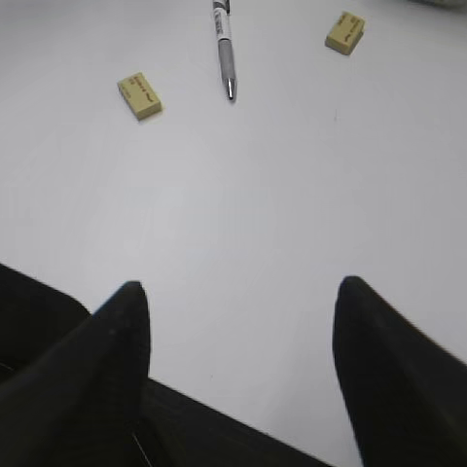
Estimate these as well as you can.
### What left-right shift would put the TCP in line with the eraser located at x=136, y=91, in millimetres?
77 mm to the left

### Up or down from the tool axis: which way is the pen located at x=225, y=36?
up

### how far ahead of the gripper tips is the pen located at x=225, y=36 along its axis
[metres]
about 0.314 m

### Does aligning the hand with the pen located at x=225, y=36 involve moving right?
no

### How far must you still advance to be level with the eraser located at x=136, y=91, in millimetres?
about 271 mm

